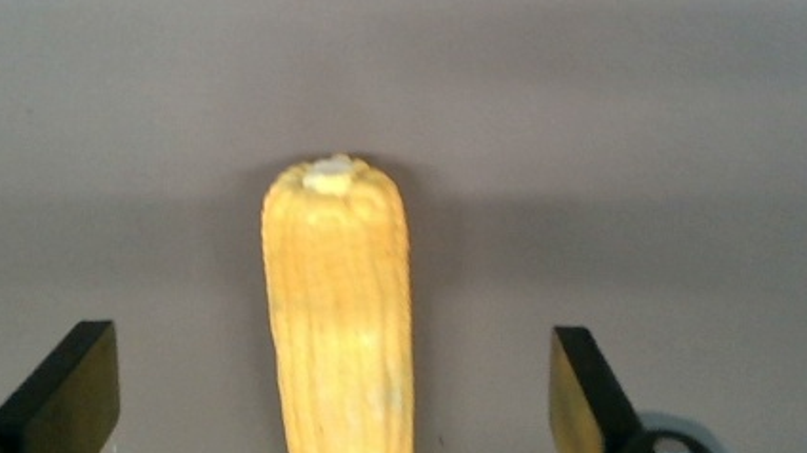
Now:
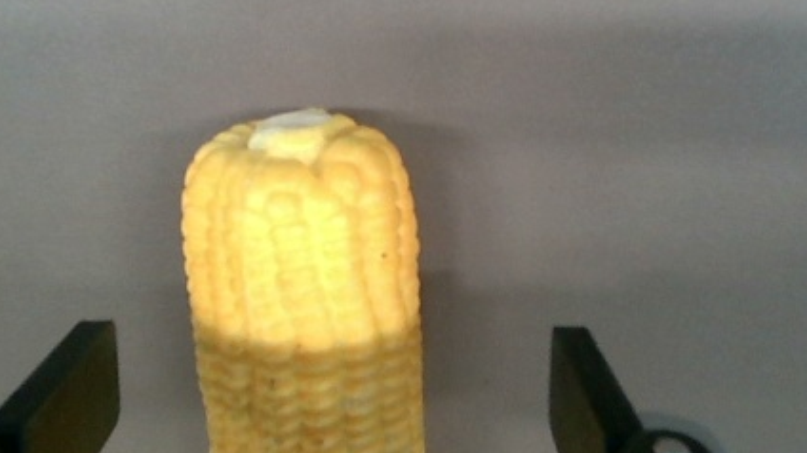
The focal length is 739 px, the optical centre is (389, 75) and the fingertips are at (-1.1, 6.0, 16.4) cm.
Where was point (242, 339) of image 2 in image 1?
[304, 340]
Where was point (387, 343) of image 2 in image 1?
[392, 347]
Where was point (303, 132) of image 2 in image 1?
[337, 176]
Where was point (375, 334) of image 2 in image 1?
[385, 338]
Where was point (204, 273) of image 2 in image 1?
[279, 277]
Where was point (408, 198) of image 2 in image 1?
[404, 224]
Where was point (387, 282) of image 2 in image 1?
[392, 291]
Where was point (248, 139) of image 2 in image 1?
[302, 179]
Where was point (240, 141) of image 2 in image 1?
[297, 181]
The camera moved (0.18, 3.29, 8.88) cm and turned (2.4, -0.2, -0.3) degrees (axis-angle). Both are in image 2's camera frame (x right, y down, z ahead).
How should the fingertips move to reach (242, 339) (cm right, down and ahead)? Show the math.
Match in image 1: (304, 340)
Lens distortion: small
Corrected for the turn = (304, 340) rotated by (-2.4, 0.2, 0.3) degrees = (304, 375)
Disparity in x = 304 - 242 = 62 px
Pixels from centre = 304 - 389 = -85 px
Depth = (focal length * move right - pixels from centre * move ahead) / disparity = (739 * 0.18 - (-85) * 8.88) / 62 = (133.02 - (-754.8)) / 62 = 887.82 / 62 = 14.3 cm
Right of the camera = (x - centre x) * depth / focal length = (242 - 389) * 14.3 / 739 = -2.8 cm
Down from the camera = (y - centre y) * depth / focal length = (339 - 75) * 14.3 / 739 = 5.1 cm
Offset = (right, down, depth) - fingertips = (-2.8, 5.1, 14.3) - (-1.1, 6.0, 16.4) = (-1.7, -0.9, -2.1) cm
Is that point where the fingertips would close? maybe
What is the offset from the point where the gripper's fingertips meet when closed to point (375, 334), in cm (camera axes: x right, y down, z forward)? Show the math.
Match in image 1: (385, 338)
Lens distortion: too large to triangulate
Depth by eye ~ 14.6 cm
Right of the camera = (x - centre x) * depth / focal length = (375 - 389) * 14.6 / 739 = -0.3 cm
Down from the camera = (y - centre y) * depth / focal length = (334 - 75) * 14.6 / 739 = 5.1 cm
Offset = (right, down, depth) - fingertips = (-0.3, 5.1, 14.6) - (-1.1, 6.0, 16.4) = (0.8, -0.9, -1.8) cm
Is that point where the fingertips would close? maybe
